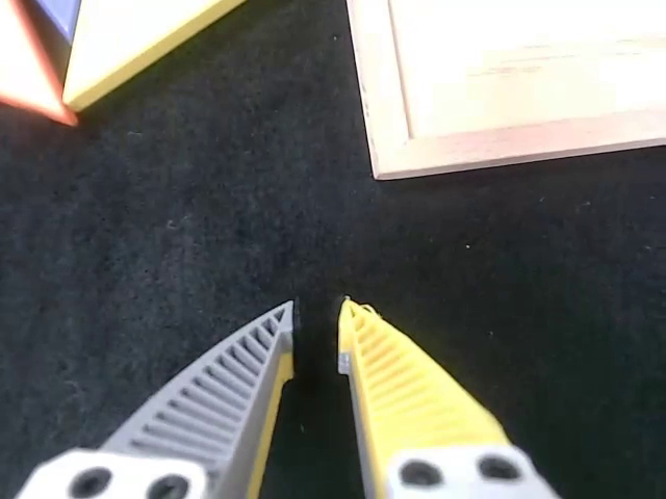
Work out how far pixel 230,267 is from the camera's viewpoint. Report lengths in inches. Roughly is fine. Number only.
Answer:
6
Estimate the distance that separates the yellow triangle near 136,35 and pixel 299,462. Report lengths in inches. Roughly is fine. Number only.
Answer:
5
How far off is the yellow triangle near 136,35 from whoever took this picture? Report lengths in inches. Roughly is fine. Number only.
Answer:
6
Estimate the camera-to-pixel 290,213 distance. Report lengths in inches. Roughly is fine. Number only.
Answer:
6
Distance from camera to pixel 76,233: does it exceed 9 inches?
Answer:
No.
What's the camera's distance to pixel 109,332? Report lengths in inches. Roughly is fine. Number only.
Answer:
5
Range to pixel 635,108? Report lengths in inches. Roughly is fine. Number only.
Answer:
6
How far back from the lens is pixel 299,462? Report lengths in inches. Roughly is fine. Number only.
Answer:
5
